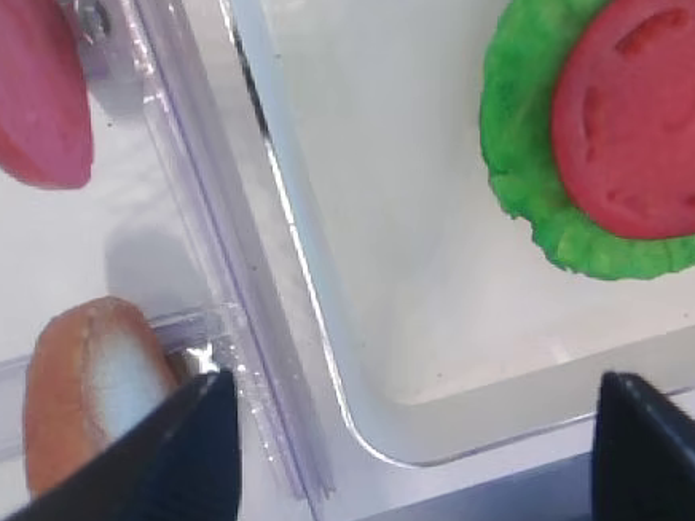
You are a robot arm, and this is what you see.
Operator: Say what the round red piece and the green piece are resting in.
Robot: A pale, shallow tray with rounded corners
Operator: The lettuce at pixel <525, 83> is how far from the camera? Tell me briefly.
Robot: 233 mm or so.
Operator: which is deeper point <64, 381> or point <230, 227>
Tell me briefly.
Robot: Probably point <230, 227>.
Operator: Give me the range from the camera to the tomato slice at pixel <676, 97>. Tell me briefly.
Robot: 230 mm, roughly.
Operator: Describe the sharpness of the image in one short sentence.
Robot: The image is somewhat soft, and the dark gripper tips are blurry.
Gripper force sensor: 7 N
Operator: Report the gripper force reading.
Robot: 7 N
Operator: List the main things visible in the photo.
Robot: Red tomato slice, green lettuce, bun-like brown piece, red rounded piece, pale tray, clear plastic container, dark gripper tips
